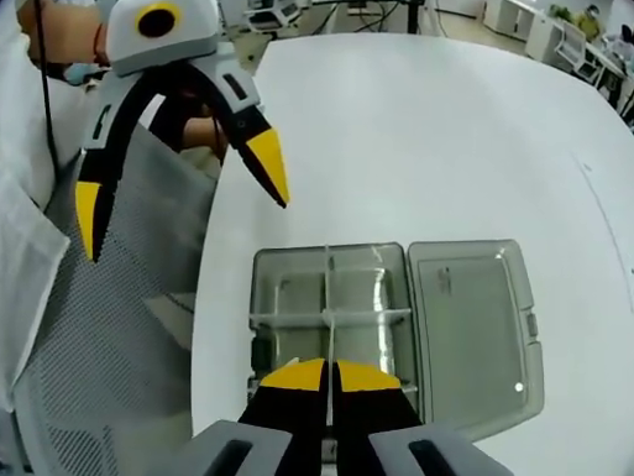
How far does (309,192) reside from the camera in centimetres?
28.5

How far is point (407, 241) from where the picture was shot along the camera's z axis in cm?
24.3

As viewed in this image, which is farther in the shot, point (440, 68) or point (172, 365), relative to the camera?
point (440, 68)

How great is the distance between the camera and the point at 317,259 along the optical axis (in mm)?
213

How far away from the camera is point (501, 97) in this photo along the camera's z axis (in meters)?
0.350

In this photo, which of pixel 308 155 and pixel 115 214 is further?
pixel 308 155

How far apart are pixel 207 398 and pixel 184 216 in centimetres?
19.6

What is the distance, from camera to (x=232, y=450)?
0.047 metres

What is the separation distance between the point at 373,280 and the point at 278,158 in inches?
5.29

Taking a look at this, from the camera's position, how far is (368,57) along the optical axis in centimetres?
43.8

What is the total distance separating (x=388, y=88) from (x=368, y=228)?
0.274 m

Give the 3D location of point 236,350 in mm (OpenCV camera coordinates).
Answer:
(-74, 101, 215)

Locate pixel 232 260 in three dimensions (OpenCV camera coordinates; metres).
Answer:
(-0.086, 0.022, 0.258)

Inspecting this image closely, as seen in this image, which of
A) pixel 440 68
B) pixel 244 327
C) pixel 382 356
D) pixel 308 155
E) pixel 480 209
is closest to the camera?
pixel 382 356

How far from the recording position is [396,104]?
1.141ft

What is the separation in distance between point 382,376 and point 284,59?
1.936ft

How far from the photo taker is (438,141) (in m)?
0.302

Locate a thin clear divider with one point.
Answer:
(331, 301)
